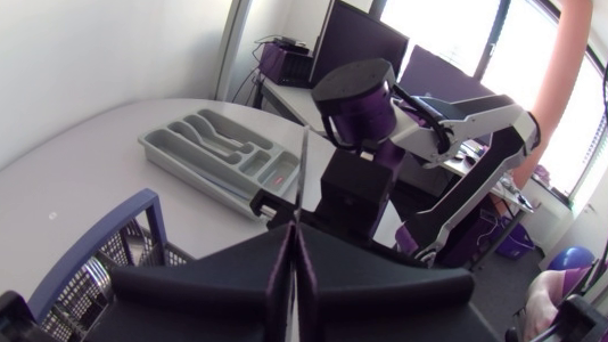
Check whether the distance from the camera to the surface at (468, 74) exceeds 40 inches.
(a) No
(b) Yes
b
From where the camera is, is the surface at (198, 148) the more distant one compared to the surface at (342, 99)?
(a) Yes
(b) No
a
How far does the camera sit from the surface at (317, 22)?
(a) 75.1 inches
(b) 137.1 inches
a
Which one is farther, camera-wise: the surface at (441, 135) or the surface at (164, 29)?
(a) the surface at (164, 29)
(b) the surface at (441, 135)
a
